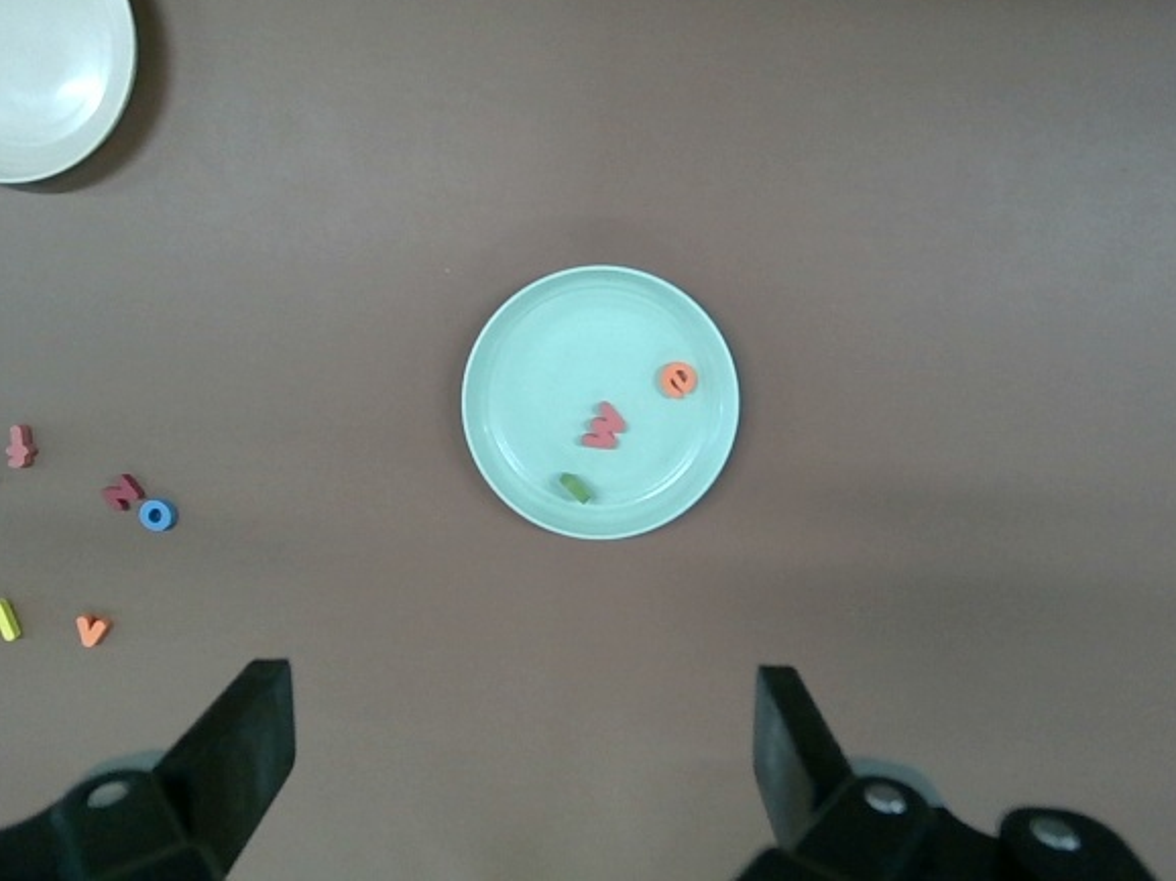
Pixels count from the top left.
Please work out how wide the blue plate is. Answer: 19.7 cm.
